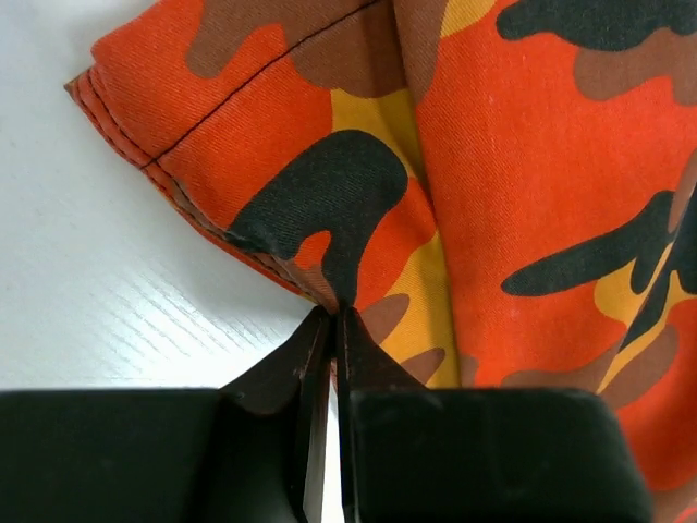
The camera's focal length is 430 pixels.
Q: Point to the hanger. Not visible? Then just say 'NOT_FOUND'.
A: NOT_FOUND
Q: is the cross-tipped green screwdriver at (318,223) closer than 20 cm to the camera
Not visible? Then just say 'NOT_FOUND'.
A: NOT_FOUND
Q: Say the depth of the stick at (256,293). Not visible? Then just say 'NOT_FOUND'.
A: NOT_FOUND
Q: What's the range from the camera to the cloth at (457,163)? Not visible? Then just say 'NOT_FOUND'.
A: The range from the camera to the cloth at (457,163) is 12.5 cm.
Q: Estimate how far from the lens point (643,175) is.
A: The distance between the lens and point (643,175) is 13.8 cm.
